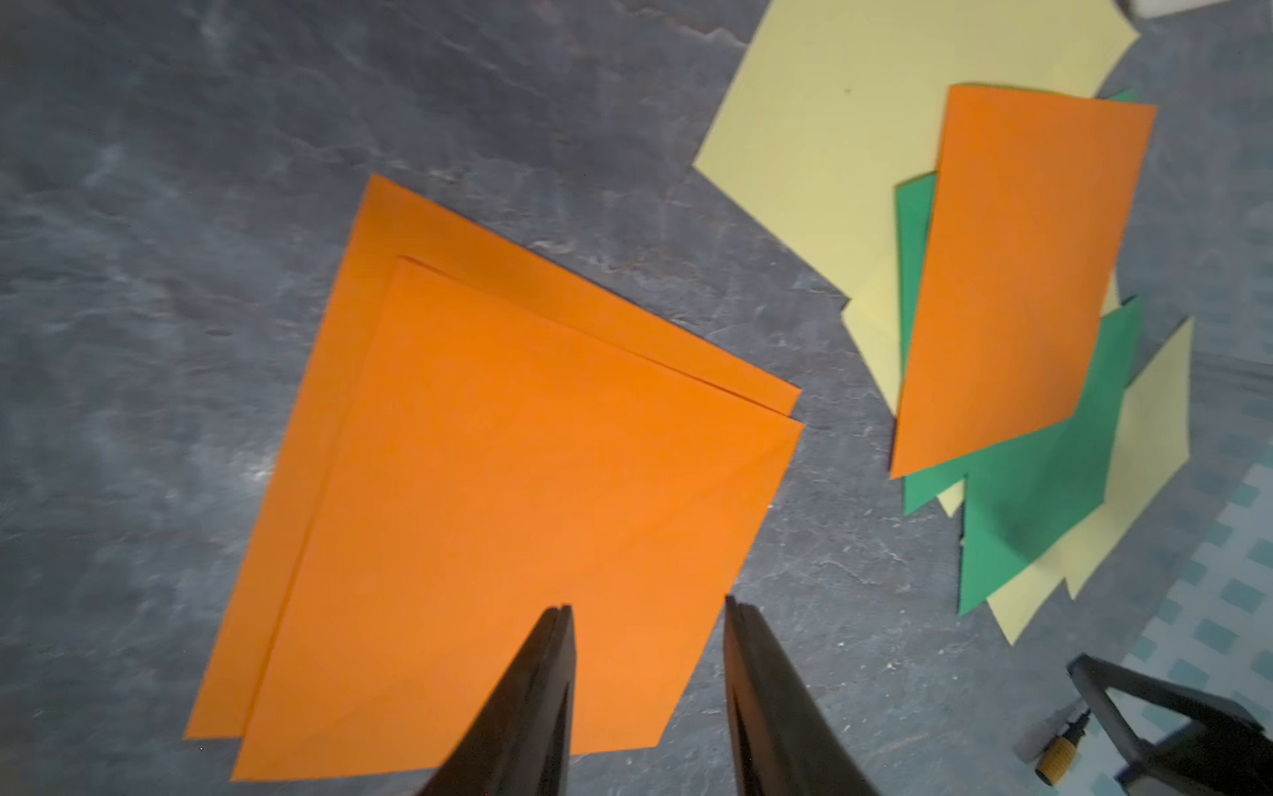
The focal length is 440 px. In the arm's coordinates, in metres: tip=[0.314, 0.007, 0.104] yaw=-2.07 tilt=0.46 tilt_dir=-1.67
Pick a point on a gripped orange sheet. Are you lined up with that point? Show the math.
Gripped orange sheet: at (545, 473)
Where the gripper would land: (546, 458)
Offset right in the picture ≈ -0.001 m
Offset up in the picture ≈ -0.006 m
Picture right, in the arm's axes = (cos(yaw), sin(yaw)) = (cos(-2.07), sin(-2.07)) = (-0.479, -0.878)
Picture up, in the arm's axes = (-sin(yaw), cos(yaw)) = (0.878, -0.479)
Move = offset right × picture right + offset up × picture up = -0.001 × (-0.479, -0.878) + (-0.006) × (0.878, -0.479) = (-0.005, 0.004) m
Target = tip + move = (0.314, 0.007) + (-0.005, 0.004) = (0.309, 0.011) m
Length of the move = √((-0.005)² + 0.004²) = 0.006 m
Lined up (within 0.02 m)? 0.006 < 0.02, so yes
